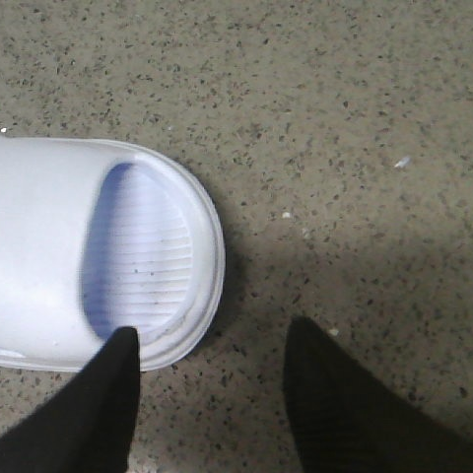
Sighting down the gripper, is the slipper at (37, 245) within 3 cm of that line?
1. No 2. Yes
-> 1
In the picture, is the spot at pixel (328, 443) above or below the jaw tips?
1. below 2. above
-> 1
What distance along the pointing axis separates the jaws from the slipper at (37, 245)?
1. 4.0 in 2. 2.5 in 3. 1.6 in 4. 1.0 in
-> 2
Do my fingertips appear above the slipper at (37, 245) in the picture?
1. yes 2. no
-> 2
